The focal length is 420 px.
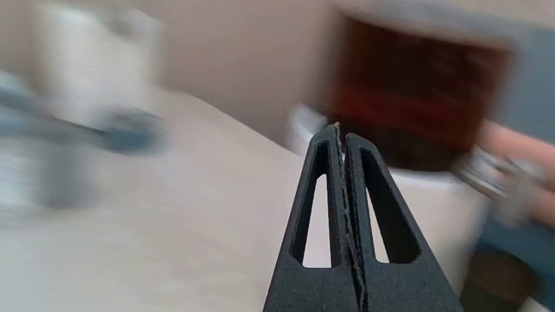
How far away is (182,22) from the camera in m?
1.264

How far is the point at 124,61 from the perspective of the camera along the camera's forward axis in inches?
35.40

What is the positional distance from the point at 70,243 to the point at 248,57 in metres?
1.013

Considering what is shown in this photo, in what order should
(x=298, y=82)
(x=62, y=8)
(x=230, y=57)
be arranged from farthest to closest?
(x=298, y=82) > (x=230, y=57) > (x=62, y=8)

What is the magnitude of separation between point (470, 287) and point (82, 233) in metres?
0.530

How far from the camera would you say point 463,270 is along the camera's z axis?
38.9cm

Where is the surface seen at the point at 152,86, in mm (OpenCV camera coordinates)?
(-287, -162, 974)

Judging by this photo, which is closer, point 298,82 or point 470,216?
point 470,216

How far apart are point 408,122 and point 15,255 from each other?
53.2 centimetres

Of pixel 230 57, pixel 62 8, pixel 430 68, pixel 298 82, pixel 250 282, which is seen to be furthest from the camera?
pixel 298 82

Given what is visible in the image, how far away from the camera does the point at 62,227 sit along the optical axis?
629 mm

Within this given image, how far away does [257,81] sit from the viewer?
60.66 inches

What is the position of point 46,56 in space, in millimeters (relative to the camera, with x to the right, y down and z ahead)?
(-605, -262, 1114)

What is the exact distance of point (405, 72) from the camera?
0.348 metres

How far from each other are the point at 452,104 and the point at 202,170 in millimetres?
585

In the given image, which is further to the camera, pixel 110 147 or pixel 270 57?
pixel 270 57

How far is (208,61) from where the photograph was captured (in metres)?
1.373

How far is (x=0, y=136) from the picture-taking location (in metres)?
0.589

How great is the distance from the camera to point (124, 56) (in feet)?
2.939

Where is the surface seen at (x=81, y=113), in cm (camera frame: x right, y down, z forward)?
(-42.4, -9.4, 92.0)

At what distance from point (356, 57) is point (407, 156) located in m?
0.101

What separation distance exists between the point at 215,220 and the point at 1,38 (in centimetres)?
77.6

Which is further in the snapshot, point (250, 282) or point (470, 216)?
point (250, 282)
